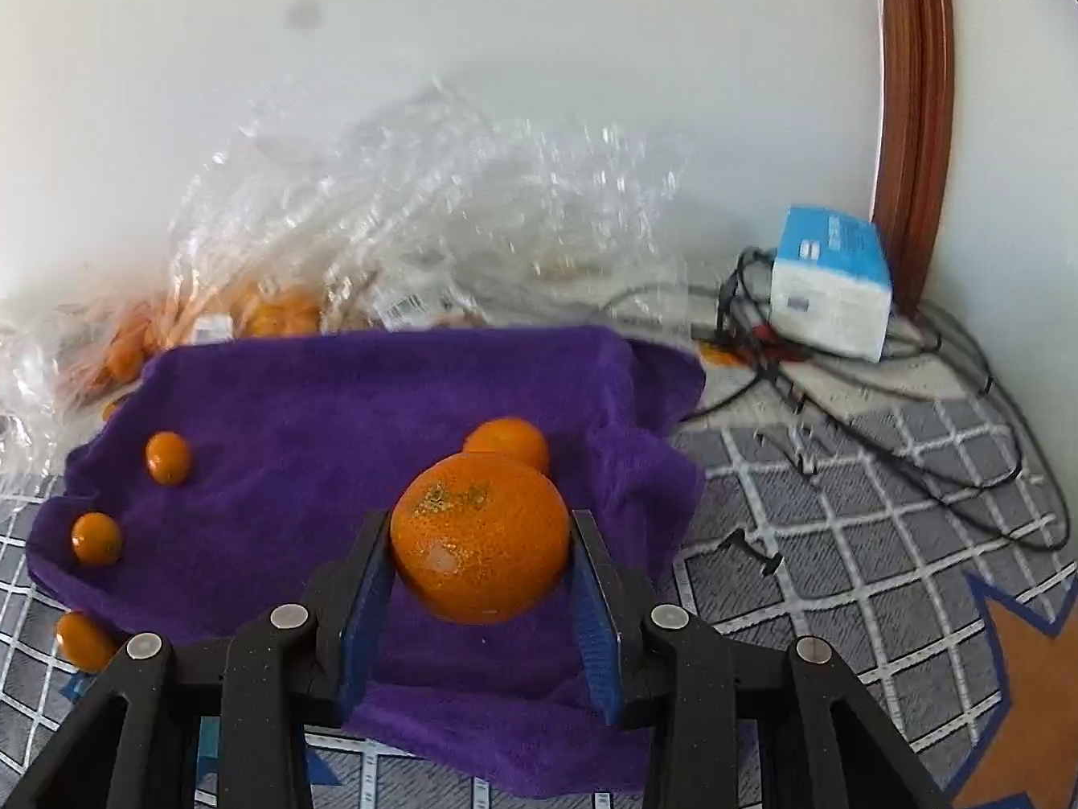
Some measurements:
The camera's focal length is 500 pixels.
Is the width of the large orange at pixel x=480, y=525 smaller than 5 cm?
Yes.
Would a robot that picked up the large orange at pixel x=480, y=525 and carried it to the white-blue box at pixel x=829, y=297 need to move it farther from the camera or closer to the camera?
Farther.
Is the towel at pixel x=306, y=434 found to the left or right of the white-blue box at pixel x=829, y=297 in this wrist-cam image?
Left.
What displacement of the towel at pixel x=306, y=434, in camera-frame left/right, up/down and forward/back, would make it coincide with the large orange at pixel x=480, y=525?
10.4 cm right, 0.3 cm down, 18.8 cm back.
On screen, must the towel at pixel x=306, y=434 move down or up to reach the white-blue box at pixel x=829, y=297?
Up.
